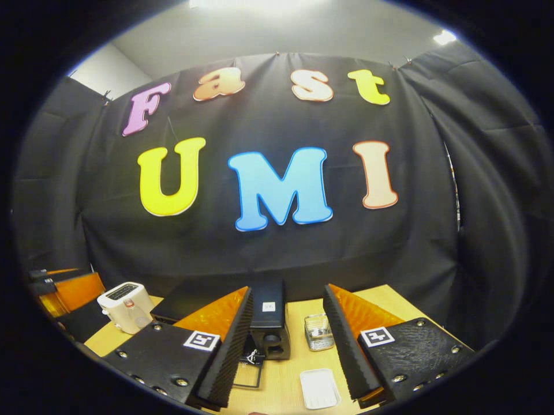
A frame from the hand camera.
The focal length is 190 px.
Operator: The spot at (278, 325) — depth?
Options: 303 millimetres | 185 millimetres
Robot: 303 millimetres
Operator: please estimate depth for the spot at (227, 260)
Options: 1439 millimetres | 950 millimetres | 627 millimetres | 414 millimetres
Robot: 627 millimetres
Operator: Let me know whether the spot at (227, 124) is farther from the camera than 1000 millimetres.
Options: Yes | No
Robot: No
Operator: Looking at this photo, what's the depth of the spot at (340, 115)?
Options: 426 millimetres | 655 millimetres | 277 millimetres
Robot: 655 millimetres
